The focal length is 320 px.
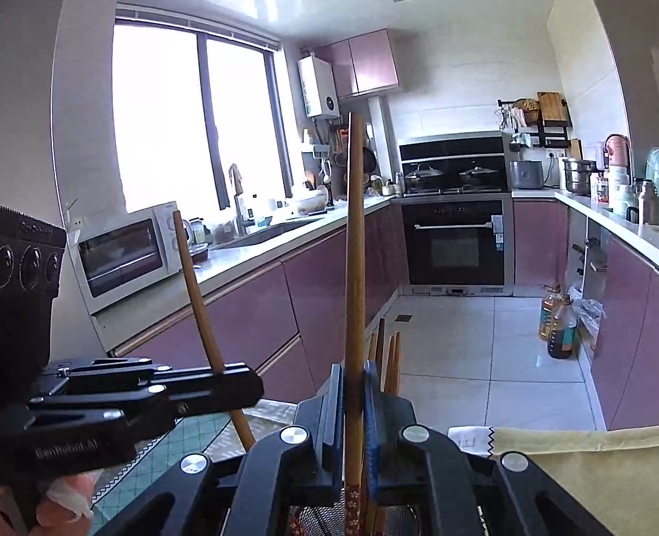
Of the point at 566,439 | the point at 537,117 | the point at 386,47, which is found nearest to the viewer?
the point at 566,439

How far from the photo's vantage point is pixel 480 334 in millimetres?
1751

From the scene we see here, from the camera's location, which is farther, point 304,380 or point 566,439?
point 304,380

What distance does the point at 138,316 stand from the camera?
68.7cm

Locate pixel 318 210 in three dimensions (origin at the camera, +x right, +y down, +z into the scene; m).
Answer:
(-0.080, -0.389, 2.161)

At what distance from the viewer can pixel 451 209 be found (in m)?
2.147

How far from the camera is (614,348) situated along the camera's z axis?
80.1cm

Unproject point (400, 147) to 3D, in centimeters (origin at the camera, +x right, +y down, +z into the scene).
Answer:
(59.3, -105.0, 259.5)

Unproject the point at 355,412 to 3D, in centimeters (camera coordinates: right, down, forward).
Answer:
(0.9, 5.0, 10.4)

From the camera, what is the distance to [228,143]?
6.218 ft

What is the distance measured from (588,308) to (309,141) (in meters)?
2.126

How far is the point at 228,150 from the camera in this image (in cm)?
190.0

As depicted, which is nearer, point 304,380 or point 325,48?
point 304,380

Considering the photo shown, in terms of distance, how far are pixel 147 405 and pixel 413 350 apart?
1802mm

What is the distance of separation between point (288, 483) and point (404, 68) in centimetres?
305.8

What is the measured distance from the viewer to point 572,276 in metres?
1.518

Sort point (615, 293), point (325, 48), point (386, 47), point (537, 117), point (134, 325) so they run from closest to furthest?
point (134, 325), point (615, 293), point (537, 117), point (386, 47), point (325, 48)

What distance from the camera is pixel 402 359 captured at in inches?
66.74

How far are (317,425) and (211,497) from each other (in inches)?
1.47

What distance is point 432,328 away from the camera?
76.68 inches

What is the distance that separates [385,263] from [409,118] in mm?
1345

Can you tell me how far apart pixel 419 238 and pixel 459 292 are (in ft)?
1.686
